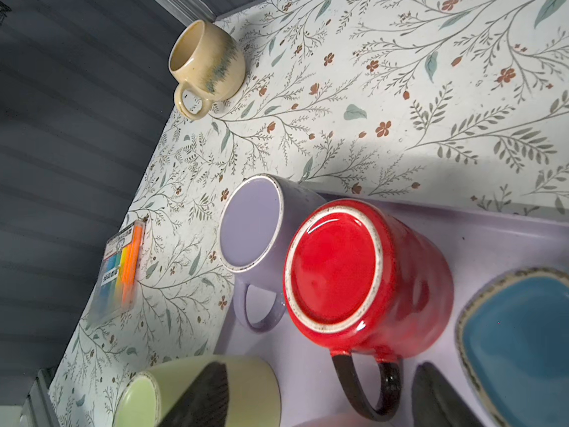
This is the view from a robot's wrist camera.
In the OpenGL convention, where the camera looks down the negative z axis, which object has a z value nearer to zero, the light green mug at <157, 386> or the blue mug at <564, 356>? Answer: the blue mug
After the wrist spins the camera half a turn around its viewing axis, where would the red mug at <369, 280> be relative to the blue mug at <564, 356>: left or right? Answer: right
If the photo were rotated 90 degrees clockwise, which would be further left: the red mug at <369, 280> or the light green mug at <157, 386>? Answer: the light green mug
If someone accidentally deleted half the image and the light green mug at <157, 386> vanished, which half went, right or left? Answer: left
To put a marker next to the red mug at <369, 280> on the side nearest the blue mug at <564, 356>, should it go on the right or left of the red mug at <369, 280> in the photo? Answer: right
Using screen coordinates where y increases downward, is the dy needed to move a cursor from the light green mug at <157, 386> to the red mug at <369, 280> positive or negative? Answer: negative
